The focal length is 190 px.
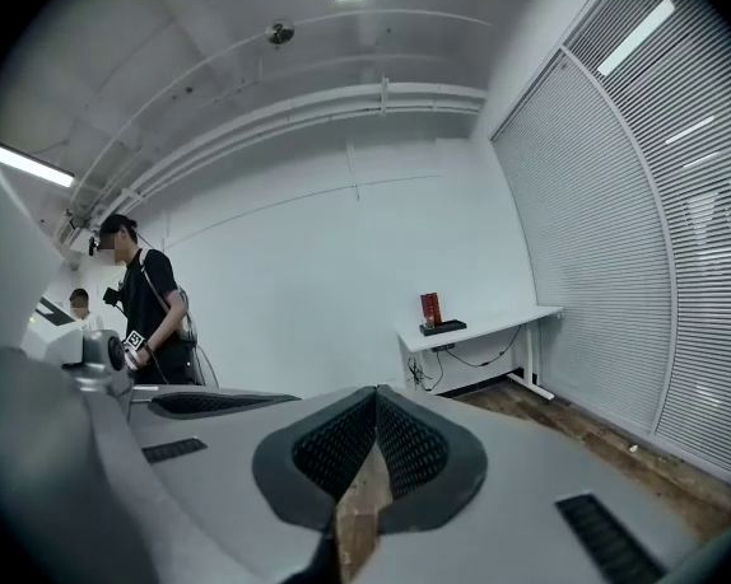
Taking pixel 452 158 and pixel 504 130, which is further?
pixel 452 158

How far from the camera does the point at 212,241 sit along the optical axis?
1.71 meters

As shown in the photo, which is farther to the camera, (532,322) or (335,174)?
(335,174)

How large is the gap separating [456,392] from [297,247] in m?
1.96

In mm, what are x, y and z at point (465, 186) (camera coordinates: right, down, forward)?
(966, -1036, 1598)

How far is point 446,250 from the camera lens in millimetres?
1597

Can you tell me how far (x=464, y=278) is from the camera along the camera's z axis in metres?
1.58

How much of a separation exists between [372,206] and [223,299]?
1.69 meters

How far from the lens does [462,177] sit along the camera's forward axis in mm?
1602

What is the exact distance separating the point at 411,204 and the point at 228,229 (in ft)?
5.99

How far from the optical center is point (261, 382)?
5.426 ft

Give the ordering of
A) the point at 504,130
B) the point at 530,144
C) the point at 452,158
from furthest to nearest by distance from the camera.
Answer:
the point at 452,158 > the point at 504,130 > the point at 530,144

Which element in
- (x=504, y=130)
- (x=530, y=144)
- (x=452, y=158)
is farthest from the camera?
(x=452, y=158)

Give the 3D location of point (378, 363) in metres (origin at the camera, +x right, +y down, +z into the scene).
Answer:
(0.112, 0.618, 1.606)

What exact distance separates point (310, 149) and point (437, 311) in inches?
78.38

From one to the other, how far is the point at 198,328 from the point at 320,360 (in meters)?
1.41

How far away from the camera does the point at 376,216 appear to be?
163.3 centimetres

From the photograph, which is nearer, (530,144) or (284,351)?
(530,144)

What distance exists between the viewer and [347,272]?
1633 millimetres

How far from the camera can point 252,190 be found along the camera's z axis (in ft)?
5.58

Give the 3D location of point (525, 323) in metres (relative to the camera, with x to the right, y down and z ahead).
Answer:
(1.323, 0.270, 1.299)

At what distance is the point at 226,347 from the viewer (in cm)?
167.7

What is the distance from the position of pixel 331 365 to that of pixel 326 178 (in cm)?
172.5
